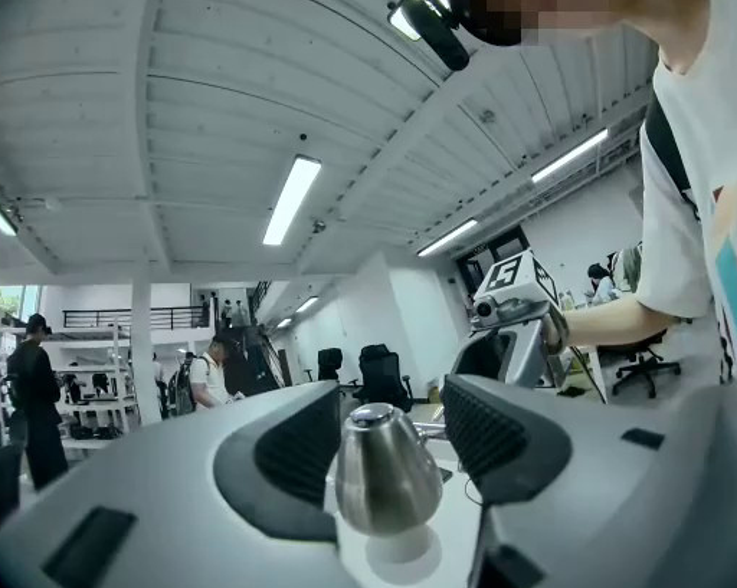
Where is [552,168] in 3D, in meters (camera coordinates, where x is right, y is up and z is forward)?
(2.472, 1.673, 2.060)

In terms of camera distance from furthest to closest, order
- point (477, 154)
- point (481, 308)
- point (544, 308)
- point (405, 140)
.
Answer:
point (477, 154) > point (405, 140) > point (481, 308) > point (544, 308)

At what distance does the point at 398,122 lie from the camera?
1.652 metres

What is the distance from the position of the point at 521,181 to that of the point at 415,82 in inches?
95.53

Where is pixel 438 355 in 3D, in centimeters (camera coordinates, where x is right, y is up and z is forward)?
(135.2, -123.9, 409.1)

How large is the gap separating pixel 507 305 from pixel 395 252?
4140 millimetres

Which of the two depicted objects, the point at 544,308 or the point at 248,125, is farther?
the point at 248,125

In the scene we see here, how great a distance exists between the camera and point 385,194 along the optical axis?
8.934 feet

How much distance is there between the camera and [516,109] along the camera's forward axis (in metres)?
1.552

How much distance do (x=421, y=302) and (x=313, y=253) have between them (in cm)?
227.0

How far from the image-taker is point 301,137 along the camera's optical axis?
159.1cm

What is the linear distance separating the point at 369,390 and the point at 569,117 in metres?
4.656

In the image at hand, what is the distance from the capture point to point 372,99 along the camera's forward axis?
4.545ft

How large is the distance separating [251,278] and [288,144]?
2446 mm

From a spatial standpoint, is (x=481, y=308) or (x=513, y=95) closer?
(x=481, y=308)

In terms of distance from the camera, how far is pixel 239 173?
1770 mm

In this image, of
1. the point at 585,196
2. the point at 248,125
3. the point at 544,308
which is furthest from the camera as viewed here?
the point at 585,196

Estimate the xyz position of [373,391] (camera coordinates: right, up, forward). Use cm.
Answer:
(5.4, -136.6, 292.7)

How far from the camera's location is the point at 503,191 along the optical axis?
2.882 meters

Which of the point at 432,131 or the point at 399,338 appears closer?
the point at 432,131

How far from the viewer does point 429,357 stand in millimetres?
3948

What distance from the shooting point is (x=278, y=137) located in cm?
153.5

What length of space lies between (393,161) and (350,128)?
0.526 m
